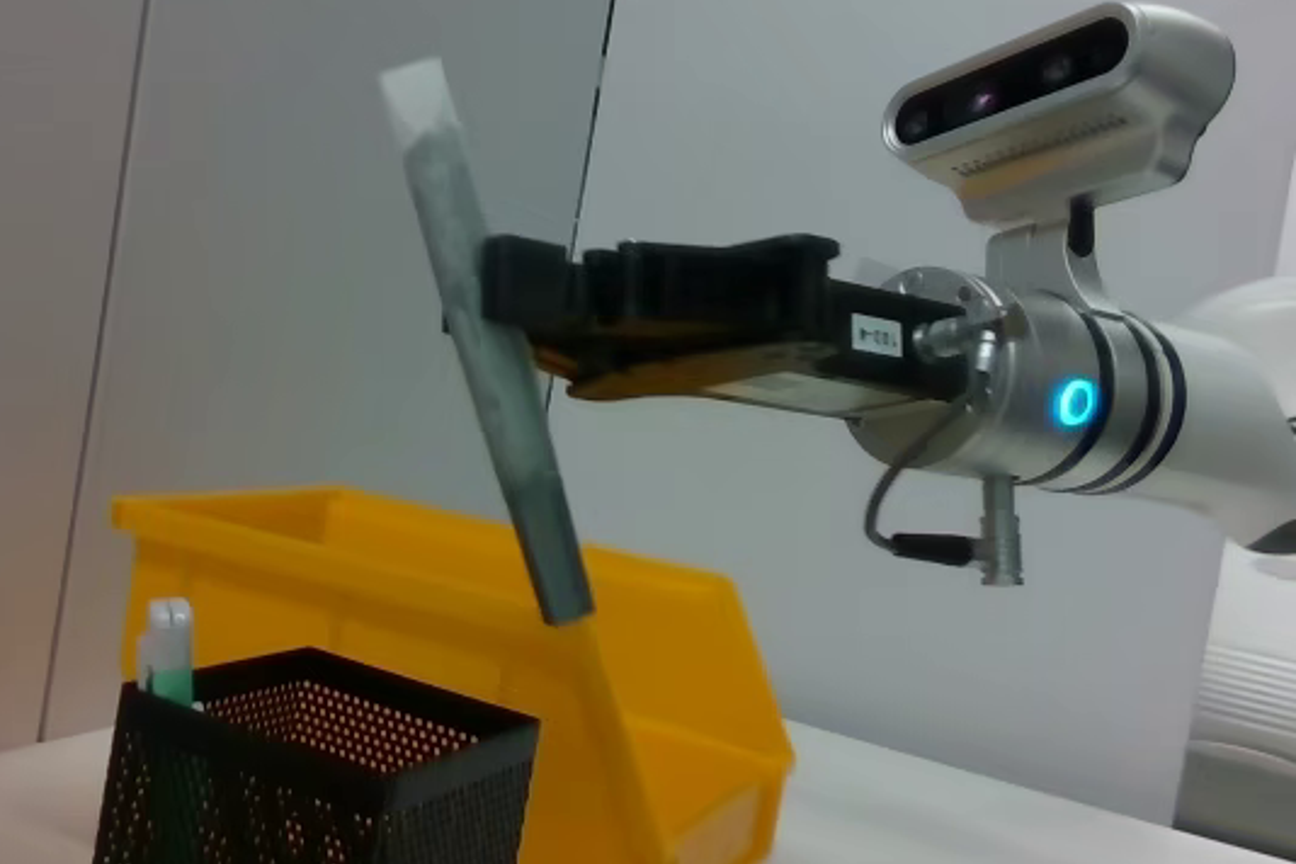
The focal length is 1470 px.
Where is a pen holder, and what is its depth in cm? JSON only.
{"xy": [321, 819], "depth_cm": 30.4}
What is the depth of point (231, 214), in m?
0.68
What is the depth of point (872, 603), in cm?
88.5
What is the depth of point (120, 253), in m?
0.62
